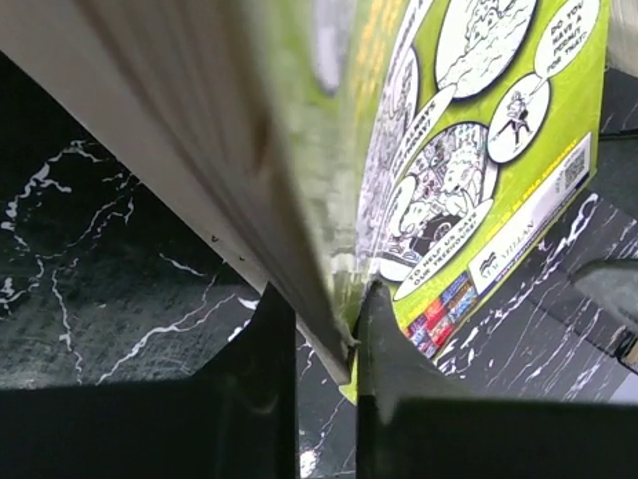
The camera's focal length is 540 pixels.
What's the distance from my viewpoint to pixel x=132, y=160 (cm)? 10.1 cm
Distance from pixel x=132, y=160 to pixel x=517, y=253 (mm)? 142 mm
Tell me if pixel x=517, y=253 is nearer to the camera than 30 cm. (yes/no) yes
